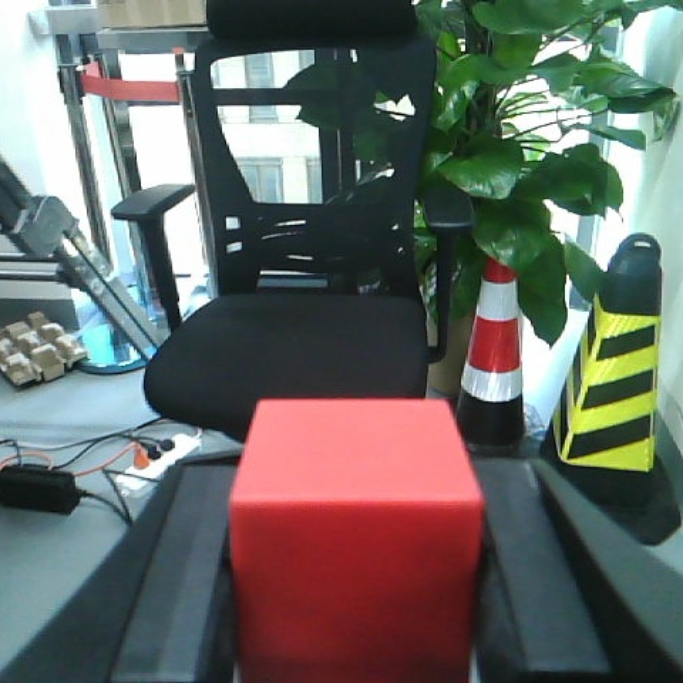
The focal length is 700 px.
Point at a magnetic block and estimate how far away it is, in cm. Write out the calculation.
Pixel: (360, 508)
Opposite edges: (231, 541), (480, 541)
Span in pixels = 480 − 231 = 249 px
Physical span ≈ 3.0 cm
Distance = focal length × physical span ÷ span in pixels = 700 × 3.0 ÷ 249 = 8.4 cm
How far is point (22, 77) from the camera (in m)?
2.080
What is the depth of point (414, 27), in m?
1.357
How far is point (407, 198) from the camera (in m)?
1.408
